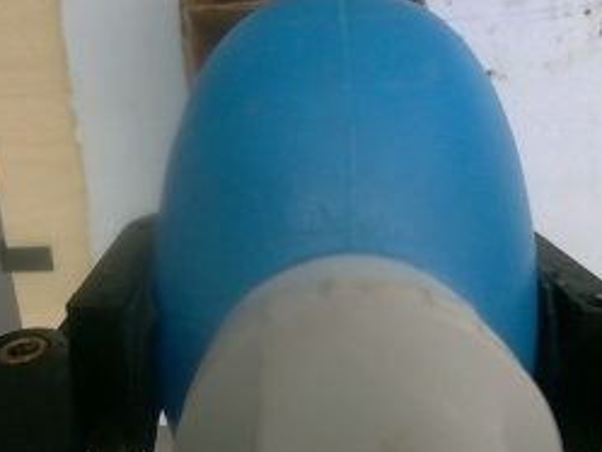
### Next, the distance between the surface at (x=71, y=286) and the surface at (x=102, y=419). I need it in cm. Round it.
39

### Where in the image do you see a blue bottle, and how far from the camera (in cm)?
(x=349, y=141), 7 cm

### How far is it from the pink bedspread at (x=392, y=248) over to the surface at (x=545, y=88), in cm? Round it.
not in this picture

### Along the viewing direction, how far away is the surface at (x=593, y=421), in cm? Round it.
8

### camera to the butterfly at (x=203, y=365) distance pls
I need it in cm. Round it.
not in this picture

